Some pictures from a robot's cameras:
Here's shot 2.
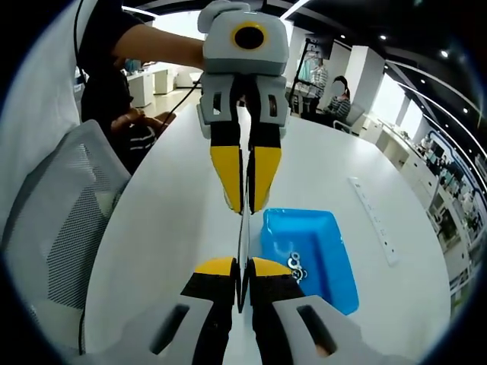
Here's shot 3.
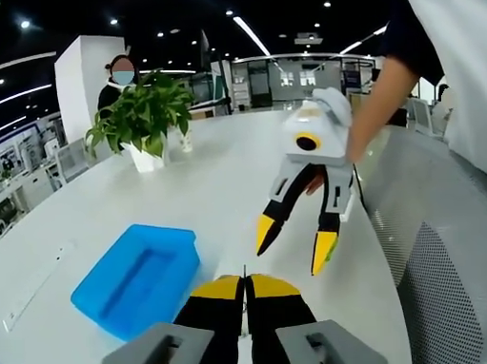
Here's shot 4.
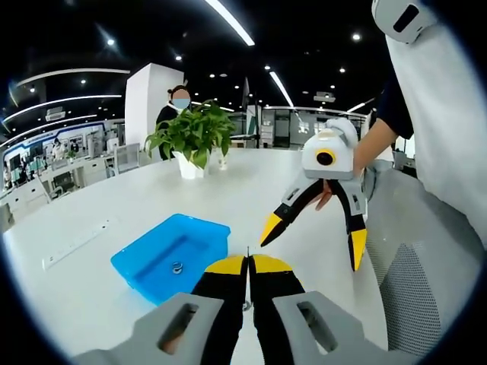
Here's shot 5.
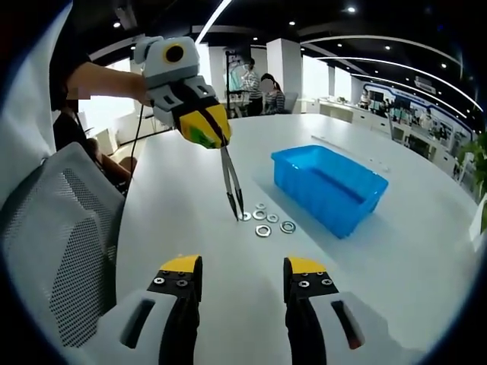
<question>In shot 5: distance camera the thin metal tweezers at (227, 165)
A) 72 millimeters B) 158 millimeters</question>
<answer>B</answer>
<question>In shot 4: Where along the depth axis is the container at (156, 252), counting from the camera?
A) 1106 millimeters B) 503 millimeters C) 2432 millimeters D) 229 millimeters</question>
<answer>D</answer>
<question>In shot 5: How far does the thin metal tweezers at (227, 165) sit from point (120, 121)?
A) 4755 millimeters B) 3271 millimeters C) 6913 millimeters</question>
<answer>A</answer>
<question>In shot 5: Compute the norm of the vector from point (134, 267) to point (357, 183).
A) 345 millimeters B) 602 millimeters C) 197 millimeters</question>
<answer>A</answer>
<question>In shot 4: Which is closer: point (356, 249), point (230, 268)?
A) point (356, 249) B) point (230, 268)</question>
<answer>B</answer>
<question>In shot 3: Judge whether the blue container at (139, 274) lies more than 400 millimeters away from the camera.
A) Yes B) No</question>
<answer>B</answer>
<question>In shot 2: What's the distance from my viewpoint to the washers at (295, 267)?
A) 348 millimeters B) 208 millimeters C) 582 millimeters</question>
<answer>B</answer>
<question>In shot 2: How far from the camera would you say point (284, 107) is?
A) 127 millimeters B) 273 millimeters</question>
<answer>A</answer>
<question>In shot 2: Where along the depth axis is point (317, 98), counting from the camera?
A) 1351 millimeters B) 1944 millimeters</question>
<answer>B</answer>
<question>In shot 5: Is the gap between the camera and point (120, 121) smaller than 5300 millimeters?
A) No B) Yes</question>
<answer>B</answer>
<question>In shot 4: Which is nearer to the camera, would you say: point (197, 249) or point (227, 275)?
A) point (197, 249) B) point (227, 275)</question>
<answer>B</answer>
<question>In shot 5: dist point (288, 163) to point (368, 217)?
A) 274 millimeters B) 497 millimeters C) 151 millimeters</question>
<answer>C</answer>
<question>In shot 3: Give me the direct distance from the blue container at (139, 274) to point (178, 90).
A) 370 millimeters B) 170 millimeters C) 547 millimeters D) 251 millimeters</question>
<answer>C</answer>
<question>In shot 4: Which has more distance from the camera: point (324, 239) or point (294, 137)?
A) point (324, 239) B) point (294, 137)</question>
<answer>B</answer>
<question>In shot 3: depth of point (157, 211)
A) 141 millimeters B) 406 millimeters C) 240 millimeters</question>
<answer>B</answer>
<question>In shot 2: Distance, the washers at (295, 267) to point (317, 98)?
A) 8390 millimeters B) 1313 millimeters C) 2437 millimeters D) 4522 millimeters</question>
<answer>C</answer>
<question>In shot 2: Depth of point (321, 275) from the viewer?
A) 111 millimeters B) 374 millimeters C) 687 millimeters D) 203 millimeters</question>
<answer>D</answer>
